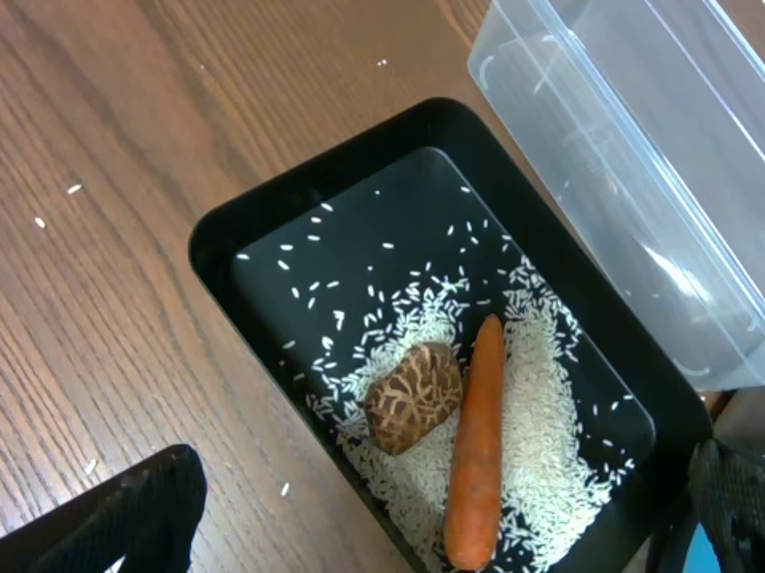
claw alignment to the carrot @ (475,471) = right by 0.01 m, then down by 0.13 m
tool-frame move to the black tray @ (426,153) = left by 0.02 m, then up by 0.00 m, then forward by 0.28 m
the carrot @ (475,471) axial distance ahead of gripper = 0.13 m
